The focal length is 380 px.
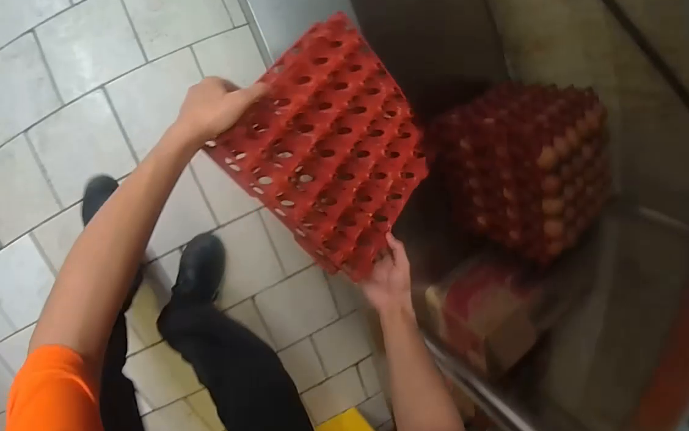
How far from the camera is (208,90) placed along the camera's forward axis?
0.372 meters

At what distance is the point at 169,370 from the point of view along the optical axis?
2.897 feet

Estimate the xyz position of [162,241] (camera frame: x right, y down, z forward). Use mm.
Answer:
(-409, 56, 780)

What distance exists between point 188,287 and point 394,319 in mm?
511

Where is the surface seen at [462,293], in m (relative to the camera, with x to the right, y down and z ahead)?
(0.309, 0.194, 0.926)

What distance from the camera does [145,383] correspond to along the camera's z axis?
0.855 metres

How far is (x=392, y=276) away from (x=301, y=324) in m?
0.542

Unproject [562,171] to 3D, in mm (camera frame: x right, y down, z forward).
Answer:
(399, -83, 598)

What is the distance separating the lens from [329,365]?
3.682ft

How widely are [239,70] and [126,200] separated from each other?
600mm

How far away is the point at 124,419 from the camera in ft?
1.236

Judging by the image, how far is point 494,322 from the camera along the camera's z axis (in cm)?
91.5

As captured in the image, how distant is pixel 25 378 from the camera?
0.150 m

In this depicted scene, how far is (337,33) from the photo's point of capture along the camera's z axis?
0.489m

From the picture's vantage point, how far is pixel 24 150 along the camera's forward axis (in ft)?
1.907

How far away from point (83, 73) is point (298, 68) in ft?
1.660
